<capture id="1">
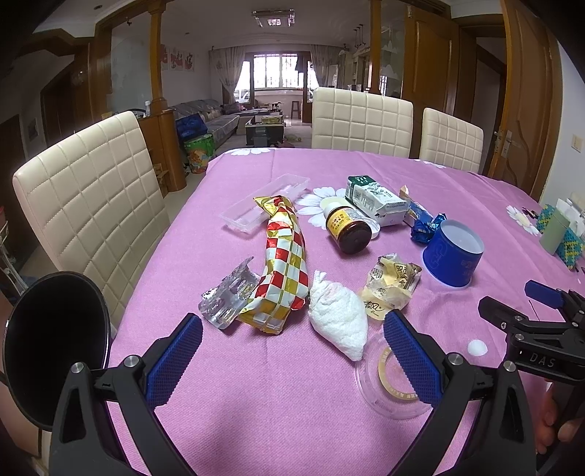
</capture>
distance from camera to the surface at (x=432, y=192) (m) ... 0.435
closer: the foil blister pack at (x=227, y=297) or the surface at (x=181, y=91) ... foil blister pack at (x=227, y=297)
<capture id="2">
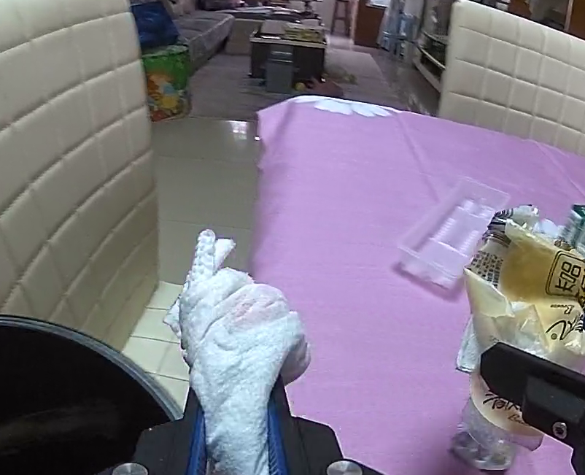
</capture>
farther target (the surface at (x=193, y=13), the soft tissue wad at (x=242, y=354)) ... surface at (x=193, y=13)
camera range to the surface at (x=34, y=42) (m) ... 0.340
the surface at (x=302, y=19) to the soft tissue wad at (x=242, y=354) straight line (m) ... 4.064
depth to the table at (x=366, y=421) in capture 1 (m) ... 0.125
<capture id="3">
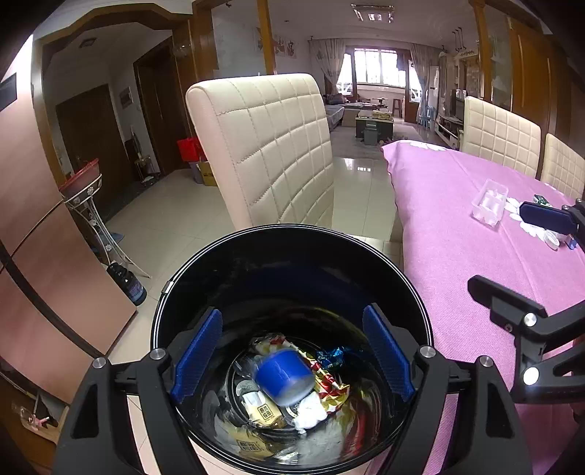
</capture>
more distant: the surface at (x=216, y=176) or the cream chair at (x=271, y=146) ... cream chair at (x=271, y=146)
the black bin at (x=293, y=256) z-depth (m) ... 0.242
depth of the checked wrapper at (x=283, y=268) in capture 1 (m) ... 0.191
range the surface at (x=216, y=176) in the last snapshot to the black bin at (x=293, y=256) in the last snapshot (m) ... 0.150
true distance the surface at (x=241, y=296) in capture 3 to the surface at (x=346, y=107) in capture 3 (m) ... 4.922
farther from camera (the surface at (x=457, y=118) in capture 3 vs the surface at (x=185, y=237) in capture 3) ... surface at (x=457, y=118) in capture 3
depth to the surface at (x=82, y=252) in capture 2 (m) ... 0.457
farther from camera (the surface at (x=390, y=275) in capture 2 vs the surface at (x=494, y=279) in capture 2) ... surface at (x=390, y=275) in capture 2
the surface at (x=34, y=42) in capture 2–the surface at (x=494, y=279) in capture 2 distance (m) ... 0.414
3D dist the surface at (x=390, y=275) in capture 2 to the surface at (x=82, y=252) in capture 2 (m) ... 0.333
